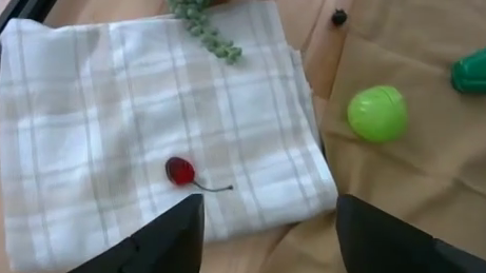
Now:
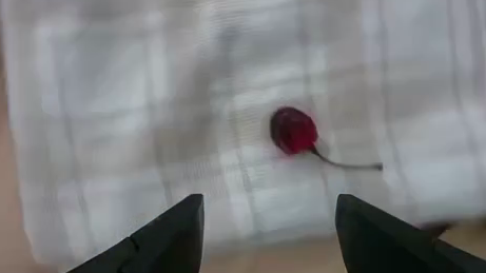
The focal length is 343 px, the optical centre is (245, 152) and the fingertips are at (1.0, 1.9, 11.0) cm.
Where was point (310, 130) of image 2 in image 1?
[190, 170]
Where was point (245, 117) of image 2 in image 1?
[152, 166]
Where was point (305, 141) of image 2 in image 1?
[186, 177]
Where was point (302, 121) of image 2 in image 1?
[183, 164]
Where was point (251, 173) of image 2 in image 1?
[156, 200]
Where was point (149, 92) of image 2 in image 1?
[89, 154]
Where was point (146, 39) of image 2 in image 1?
[88, 124]
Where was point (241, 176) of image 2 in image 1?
[150, 202]
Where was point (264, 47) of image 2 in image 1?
[161, 123]
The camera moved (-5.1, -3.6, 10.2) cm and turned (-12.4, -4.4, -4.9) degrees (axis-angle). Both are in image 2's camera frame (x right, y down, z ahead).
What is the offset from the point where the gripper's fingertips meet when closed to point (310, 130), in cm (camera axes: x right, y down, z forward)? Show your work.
Match in image 1: (190, 170)
Lens distortion: small
Without the rotation = (190, 170) rotated by (12.4, 4.4, 4.9) degrees = (218, 92)
Parallax in x = 218 - 310 = -92 px
Pixels from centre = 218 - 245 = -27 px
Depth = (focal length × move right - pixels from centre × move ahead) / parallax = (343 × (-5.1) - (-27) × 10.2) / (-92) = (-1749.3 - (-275.4)) / (-92) = -1473.9 / (-92) = 16.0 cm
Right of the camera = (x - centre x) × depth / focal length = (310 - 245) × 16.0 / 343 = 3.0 cm
Down from the camera = (y - centre y) × depth / focal length = (130 - 152) × 16.0 / 343 = -1.0 cm
Offset = (right, down, depth) - fingertips = (3.0, -1.0, 16.0) - (1.0, 1.9, 11.0) = (2.0, -2.9, 5.0) cm
Between the fingers? no
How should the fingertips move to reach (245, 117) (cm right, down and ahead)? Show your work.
Match in image 1: (152, 166)
Lens distortion: small
Without the rotation = (152, 166) rotated by (12.4, 4.4, 4.9) degrees = (181, 85)
Parallax in x = 181 - 245 = -64 px
Pixels from centre = 181 - 245 = -64 px
Depth = (focal length × move right - pixels from centre × move ahead) / parallax = (343 × (-5.1) - (-64) × 10.2) / (-64) = (-1749.3 - (-652.8)) / (-64) = -1096.5 / (-64) = 17.1 cm
Right of the camera = (x - centre x) × depth / focal length = (245 - 245) × 17.1 / 343 = 0.0 cm
Down from the camera = (y - centre y) × depth / focal length = (117 - 152) × 17.1 / 343 = -1.7 cm
Offset = (right, down, depth) - fingertips = (0.0, -1.7, 17.1) - (1.0, 1.9, 11.0) = (-1.0, -3.6, 6.1) cm
Between the fingers? no
